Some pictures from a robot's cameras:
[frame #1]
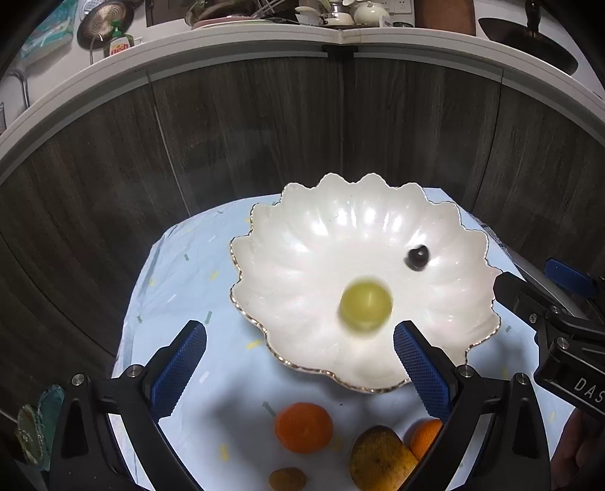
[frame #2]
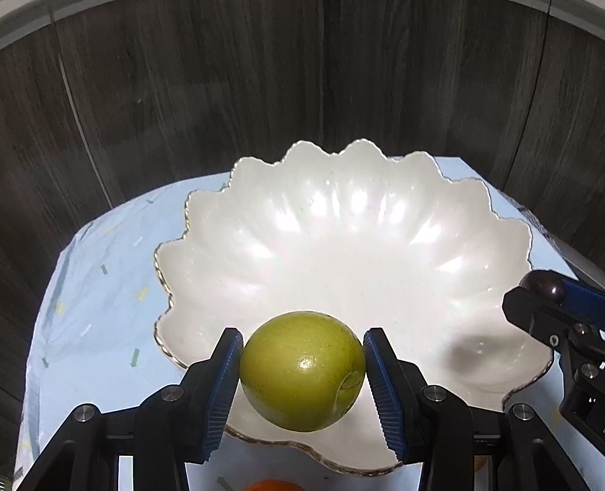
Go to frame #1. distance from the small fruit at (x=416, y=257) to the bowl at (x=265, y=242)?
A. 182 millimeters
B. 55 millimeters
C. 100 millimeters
A. 182 millimeters
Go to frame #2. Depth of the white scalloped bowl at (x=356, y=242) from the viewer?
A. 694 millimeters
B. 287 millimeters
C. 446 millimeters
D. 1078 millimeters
B. 287 millimeters
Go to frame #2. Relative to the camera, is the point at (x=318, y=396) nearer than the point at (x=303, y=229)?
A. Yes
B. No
A. Yes
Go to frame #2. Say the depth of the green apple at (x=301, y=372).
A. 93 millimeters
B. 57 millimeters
A. 93 millimeters
